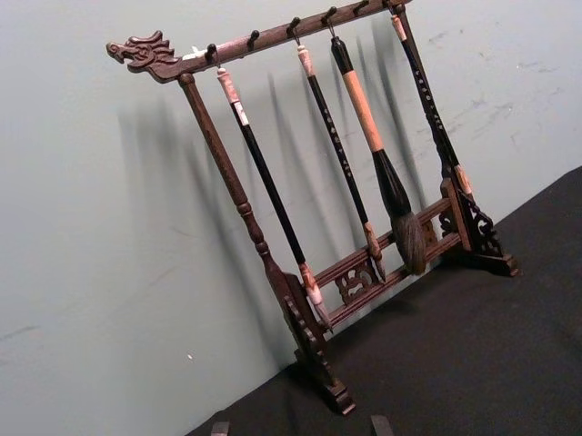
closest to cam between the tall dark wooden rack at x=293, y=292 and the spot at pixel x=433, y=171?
The tall dark wooden rack at x=293, y=292 is the nearer one.
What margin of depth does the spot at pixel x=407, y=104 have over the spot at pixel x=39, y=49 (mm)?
118 mm.
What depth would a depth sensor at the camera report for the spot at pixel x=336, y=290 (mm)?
I'd estimate 382 mm.
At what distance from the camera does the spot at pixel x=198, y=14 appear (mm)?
Looks like 331 mm.
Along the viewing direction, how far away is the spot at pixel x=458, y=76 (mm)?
427 mm, roughly.
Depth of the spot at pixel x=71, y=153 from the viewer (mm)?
I'd estimate 320 mm.
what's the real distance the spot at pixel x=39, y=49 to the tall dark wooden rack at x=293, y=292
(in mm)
It's about 293 mm.
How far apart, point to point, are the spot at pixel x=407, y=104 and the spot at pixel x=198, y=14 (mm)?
Looks like 243 mm.
